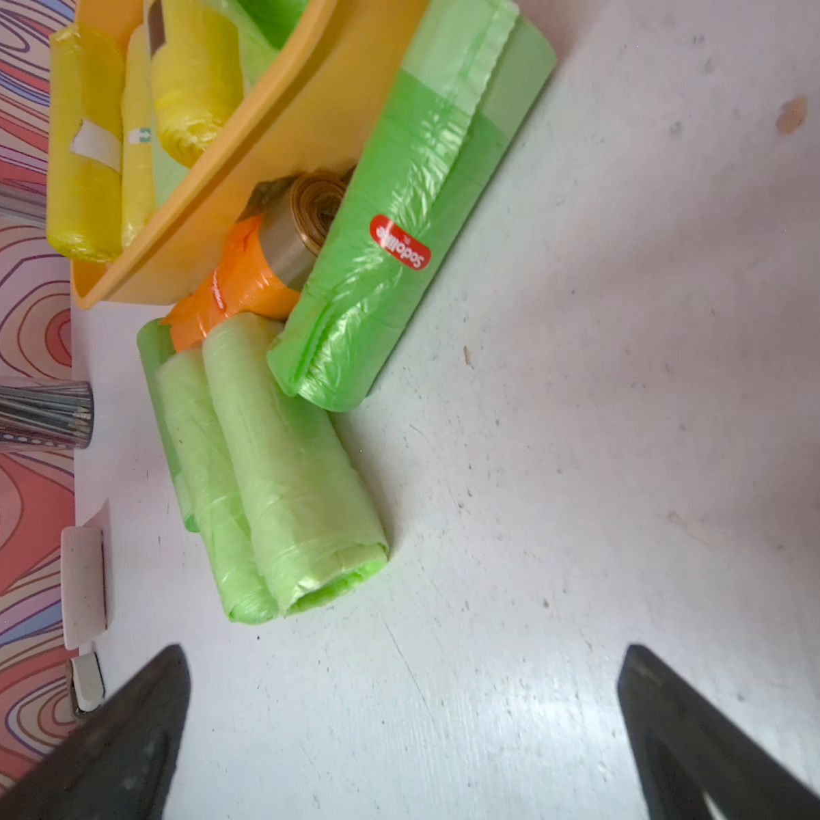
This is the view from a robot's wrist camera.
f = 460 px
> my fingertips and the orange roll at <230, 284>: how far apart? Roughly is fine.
210mm
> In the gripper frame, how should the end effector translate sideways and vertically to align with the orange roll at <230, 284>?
Left by 94mm and up by 34mm
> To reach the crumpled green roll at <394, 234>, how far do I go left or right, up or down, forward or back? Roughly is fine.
Left by 5mm, up by 66mm and forward by 114mm
